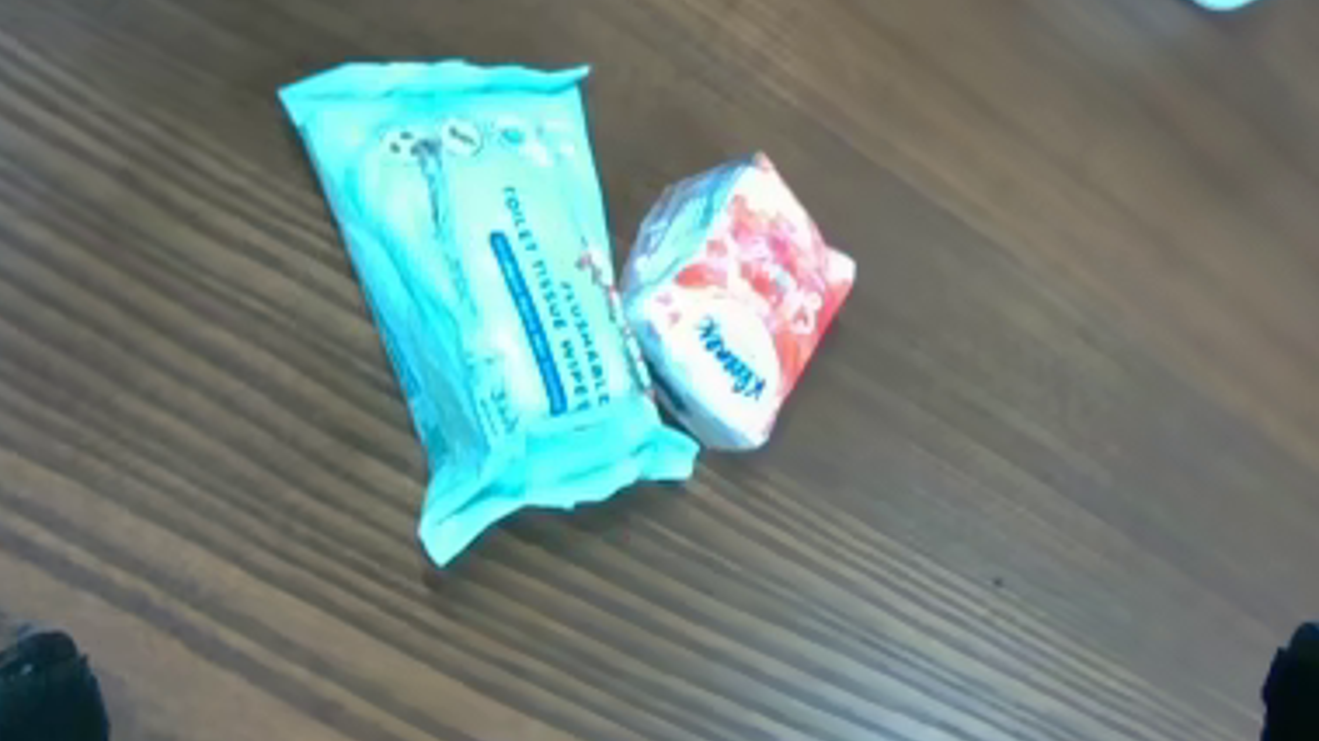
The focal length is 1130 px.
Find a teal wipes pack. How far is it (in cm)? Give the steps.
Location: (450, 147)
Opposite edges: (426, 65), (566, 506)
Size in the image = √((566 − 426)² + (506 − 65)²) = 463 px
True size ≈ 11.9 cm
Depth = focal length × true size / size in the image = 1130 × 11.9 / 463 = 29.0 cm
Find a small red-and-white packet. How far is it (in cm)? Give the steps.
Location: (736, 276)
Opposite edges: (635, 246), (816, 344)
Size in the image = √((816 − 635)² + (344 − 246)²) = 206 px
True size ≈ 5.9 cm
Depth = focal length × true size / size in the image = 1130 × 5.9 / 206 = 32.4 cm
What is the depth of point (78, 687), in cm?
9.0
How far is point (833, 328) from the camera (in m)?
0.373
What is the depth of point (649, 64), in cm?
36.1
